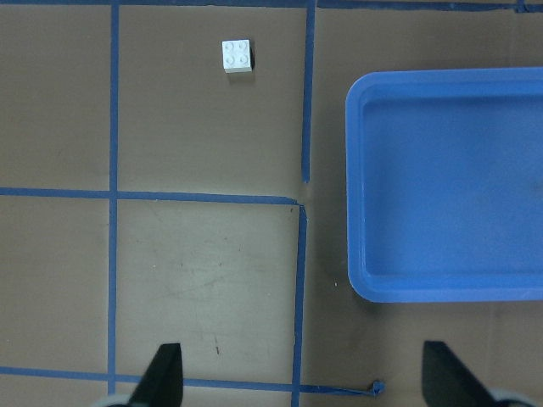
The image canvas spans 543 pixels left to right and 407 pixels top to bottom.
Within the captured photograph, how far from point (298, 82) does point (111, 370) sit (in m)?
0.437

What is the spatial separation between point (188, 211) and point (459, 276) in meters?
0.342

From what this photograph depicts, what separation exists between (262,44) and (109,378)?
0.466 meters

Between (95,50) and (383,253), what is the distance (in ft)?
1.423

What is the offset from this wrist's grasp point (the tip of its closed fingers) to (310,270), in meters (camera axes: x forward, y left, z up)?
(0.330, -0.034, -0.024)

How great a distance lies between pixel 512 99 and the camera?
463 millimetres

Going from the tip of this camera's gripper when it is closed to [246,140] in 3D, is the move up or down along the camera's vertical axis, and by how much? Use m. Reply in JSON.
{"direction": "up", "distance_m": 0.137}

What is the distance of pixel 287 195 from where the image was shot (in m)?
0.486

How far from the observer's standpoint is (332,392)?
19.64 inches

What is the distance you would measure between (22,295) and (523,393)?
648mm

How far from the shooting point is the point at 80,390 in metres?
0.513

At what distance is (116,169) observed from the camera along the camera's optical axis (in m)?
0.493

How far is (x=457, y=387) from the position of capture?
0.384 ft

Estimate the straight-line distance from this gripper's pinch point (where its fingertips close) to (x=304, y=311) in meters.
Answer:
0.343

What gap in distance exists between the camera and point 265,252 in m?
0.491

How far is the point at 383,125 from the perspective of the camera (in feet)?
1.551

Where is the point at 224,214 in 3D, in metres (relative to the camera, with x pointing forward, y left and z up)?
(0.490, 0.061, -0.011)

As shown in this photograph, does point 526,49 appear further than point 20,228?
No

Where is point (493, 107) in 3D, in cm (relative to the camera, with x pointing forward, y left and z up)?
(46.5, -26.0, 11.6)

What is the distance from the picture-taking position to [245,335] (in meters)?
0.499

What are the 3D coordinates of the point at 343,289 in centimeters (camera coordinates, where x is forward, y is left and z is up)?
(49.0, -8.7, -10.5)

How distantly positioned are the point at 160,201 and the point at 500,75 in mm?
419

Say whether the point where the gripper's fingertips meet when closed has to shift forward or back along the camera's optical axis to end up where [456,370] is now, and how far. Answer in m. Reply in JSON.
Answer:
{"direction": "back", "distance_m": 0.039}
